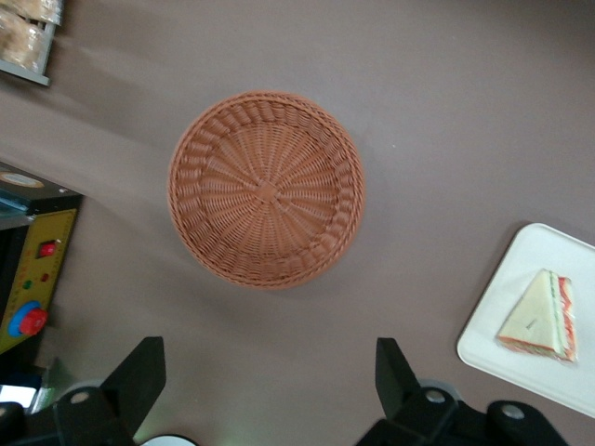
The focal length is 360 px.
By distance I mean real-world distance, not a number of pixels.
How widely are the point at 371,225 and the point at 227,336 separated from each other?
0.314 meters

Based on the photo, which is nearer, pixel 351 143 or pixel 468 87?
pixel 351 143

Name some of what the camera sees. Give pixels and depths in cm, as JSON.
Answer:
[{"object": "tray", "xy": [544, 245], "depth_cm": 58.7}, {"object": "basket", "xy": [267, 190], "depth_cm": 57.5}, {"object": "sandwich", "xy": [539, 319], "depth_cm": 57.1}]

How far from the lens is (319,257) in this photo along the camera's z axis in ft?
1.833

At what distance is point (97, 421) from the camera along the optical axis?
0.302 feet

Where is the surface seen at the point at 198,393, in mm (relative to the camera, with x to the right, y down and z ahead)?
(-183, 298, 645)

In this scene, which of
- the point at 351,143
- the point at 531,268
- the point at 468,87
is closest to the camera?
the point at 351,143

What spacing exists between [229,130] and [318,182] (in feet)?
0.526

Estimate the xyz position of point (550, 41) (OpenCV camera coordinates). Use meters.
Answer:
(0.378, -0.281, 0.542)

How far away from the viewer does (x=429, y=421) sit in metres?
0.093

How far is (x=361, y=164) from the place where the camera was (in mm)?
523

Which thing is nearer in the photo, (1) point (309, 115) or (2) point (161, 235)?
(1) point (309, 115)

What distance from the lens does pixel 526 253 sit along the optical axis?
0.589m

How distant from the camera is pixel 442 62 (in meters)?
0.550

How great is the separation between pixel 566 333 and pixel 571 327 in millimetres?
13

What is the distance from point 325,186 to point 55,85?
18.08 inches

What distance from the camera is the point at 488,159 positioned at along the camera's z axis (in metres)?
0.570

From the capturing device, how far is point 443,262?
0.598m
